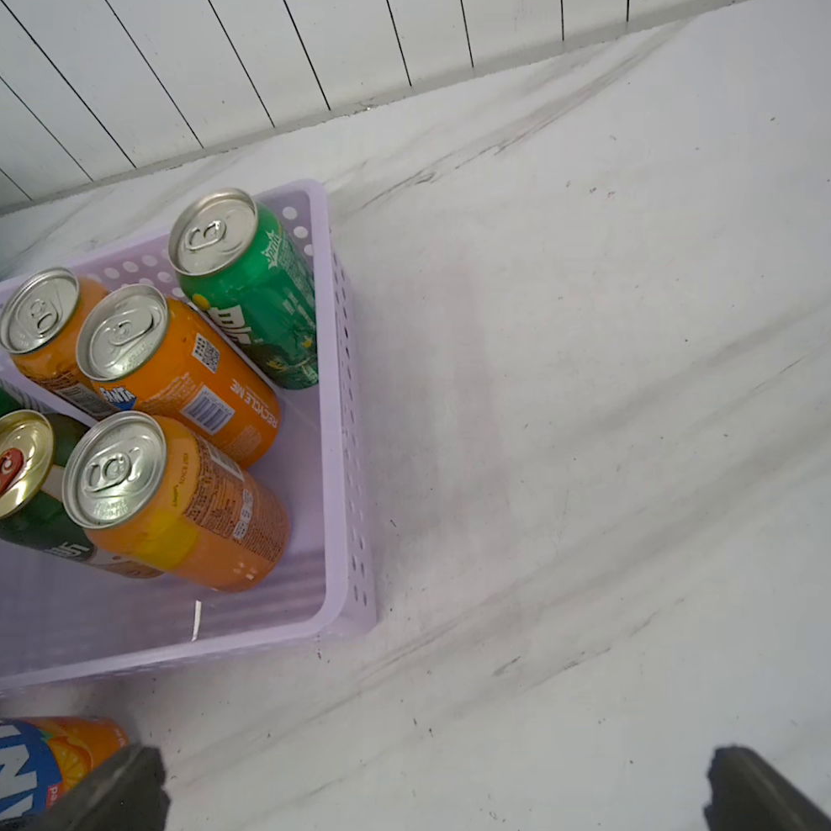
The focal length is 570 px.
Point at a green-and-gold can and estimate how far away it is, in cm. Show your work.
Position in the image: (235, 256)
Edges: (219, 327), (297, 249)
Apparent span = √((297 - 219)² + (327 - 249)²) = 110 px
True span ≈ 5.9 cm
Depth = focal length × true span / apparent span = 570 × 5.9 / 110 = 30.6 cm
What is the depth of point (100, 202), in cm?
53.7
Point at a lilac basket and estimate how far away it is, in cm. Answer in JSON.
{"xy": [39, 617], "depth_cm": 38.0}
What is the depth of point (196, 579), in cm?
30.8
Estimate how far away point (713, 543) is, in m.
0.29
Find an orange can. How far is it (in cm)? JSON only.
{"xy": [156, 362], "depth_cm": 28.4}
